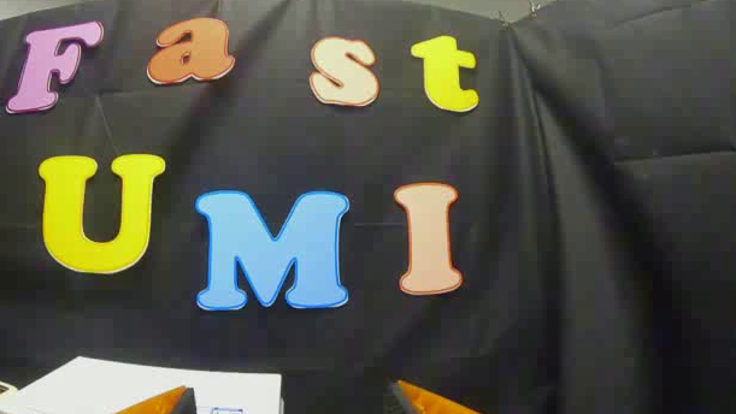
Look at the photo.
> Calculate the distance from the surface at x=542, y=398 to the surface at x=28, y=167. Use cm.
Approximately 155.7 cm
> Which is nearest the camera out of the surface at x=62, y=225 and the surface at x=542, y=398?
The surface at x=62, y=225
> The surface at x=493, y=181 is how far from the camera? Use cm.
Approximately 100.3 cm
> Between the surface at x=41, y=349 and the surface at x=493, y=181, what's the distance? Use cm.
Approximately 128.0 cm
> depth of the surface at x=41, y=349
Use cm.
Approximately 64.1 cm
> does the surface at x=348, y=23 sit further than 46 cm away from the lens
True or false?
True
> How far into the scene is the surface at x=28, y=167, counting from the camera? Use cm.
Approximately 70.3 cm
